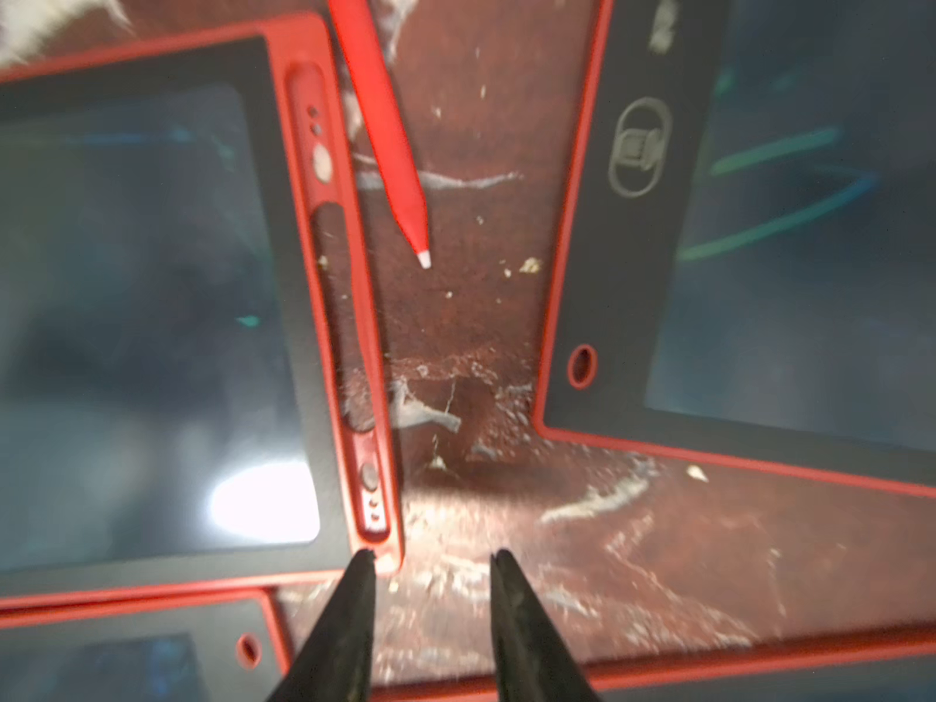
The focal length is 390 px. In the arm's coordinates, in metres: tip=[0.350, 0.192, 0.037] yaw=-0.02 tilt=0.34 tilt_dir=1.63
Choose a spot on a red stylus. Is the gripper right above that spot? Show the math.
Red stylus: at (382, 121)
Where the gripper would land: (435, 512)
Offset right in the image ≈ -0.014 m
Offset up in the image ≈ 0.103 m
Image right, in the arm's axes = (cos(yaw), sin(yaw)) = (cos(-0.02), sin(-0.02)) = (1.000, -0.020)
Image up, in the arm's axes = (-sin(yaw), cos(yaw)) = (0.020, 1.000)
Move = offset right × image right + offset up × image up = -0.014 × (1.000, -0.020) + 0.103 × (0.020, 1.000) = (-0.012, 0.103) m
Target = tip + move = (0.350, 0.192) + (-0.012, 0.103) = (0.338, 0.295) m
Length of the move = √((-0.012)² + 0.103²) = 0.104 m
Lined up (within 0.02 m)? 0.104 ≥ 0.02, so no
